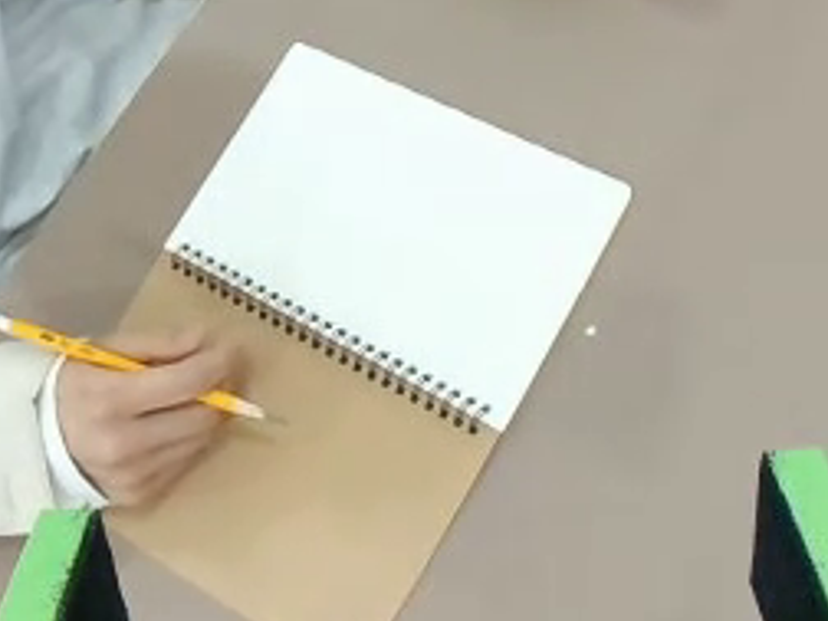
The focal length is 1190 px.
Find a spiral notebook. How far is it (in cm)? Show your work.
Location: (399, 251)
Opposite edges: (198, 586), (462, 112)
Size in pixels = sqrt((462 - 198)^2 + (586 - 112)^2) = 543 px
Real size ≈ 28.1 cm
Depth = focal length * real size / size in pixels = 1190 * 28.1 / 543 = 61.6 cm
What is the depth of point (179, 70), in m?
0.685
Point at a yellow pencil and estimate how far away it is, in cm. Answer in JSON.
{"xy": [113, 363], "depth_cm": 56.2}
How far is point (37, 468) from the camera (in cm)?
55.1
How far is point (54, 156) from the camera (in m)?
0.753
